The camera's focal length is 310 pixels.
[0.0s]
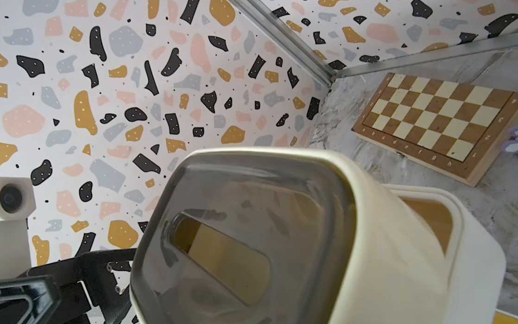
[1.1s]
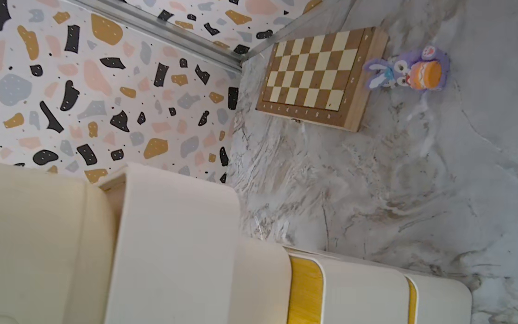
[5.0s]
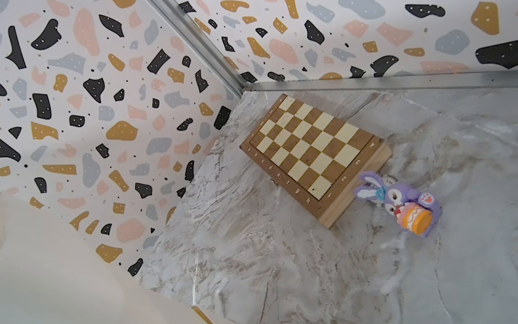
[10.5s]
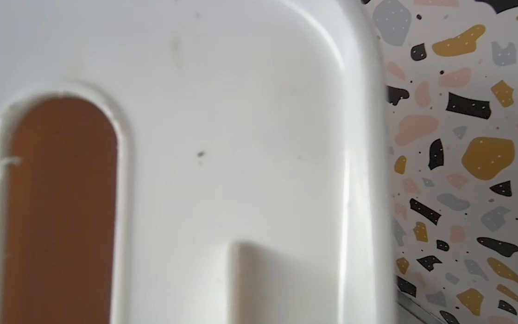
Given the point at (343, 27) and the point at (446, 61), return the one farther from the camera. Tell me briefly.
The point at (446, 61) lies farther out.
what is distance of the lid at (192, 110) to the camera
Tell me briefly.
Its depth is about 7.1 cm.
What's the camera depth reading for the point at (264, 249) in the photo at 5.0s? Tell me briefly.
I'd estimate 44.7 cm.
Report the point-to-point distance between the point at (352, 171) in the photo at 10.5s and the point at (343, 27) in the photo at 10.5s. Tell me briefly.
Straight line: 3.1 cm.
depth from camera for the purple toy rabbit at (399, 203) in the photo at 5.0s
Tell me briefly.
It's roughly 33.0 cm from the lens.
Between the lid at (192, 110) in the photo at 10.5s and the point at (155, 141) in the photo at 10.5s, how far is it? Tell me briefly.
That's roughly 1.1 cm.
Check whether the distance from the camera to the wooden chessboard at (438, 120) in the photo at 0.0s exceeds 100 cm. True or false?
false
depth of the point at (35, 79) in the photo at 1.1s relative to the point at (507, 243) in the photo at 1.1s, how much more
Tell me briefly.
Approximately 34.2 cm.
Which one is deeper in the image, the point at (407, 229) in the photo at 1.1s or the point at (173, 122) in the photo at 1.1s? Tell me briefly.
The more distant is the point at (173, 122) in the photo at 1.1s.
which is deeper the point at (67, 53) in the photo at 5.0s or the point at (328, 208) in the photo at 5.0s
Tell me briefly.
The point at (67, 53) in the photo at 5.0s is farther.
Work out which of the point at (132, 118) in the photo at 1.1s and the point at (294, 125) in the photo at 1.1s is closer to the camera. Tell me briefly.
The point at (294, 125) in the photo at 1.1s, I think.
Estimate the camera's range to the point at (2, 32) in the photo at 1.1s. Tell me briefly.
Estimated at 58.7 cm.
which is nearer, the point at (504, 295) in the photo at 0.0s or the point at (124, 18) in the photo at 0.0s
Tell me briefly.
The point at (504, 295) in the photo at 0.0s is closer to the camera.
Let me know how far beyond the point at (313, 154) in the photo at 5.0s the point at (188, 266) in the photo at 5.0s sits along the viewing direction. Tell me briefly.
It's 9.0 cm farther away.
